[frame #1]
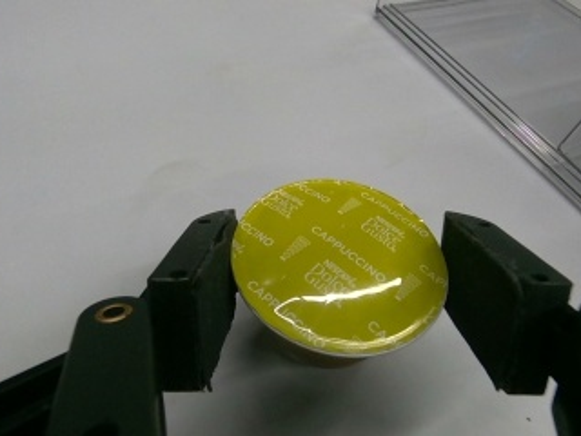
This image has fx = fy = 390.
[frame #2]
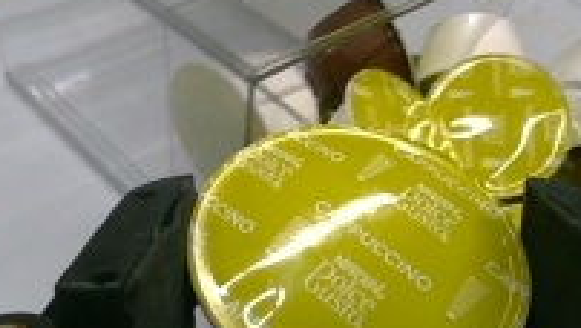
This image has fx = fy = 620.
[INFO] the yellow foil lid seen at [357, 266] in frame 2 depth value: 9 cm.
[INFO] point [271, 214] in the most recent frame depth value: 9 cm.
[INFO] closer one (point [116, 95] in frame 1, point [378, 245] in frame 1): Point [378, 245] in frame 1.
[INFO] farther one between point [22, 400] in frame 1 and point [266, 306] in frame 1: Point [266, 306] in frame 1.
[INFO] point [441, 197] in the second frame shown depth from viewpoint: 10 cm.
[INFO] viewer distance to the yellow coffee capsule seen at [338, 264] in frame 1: 9 cm.
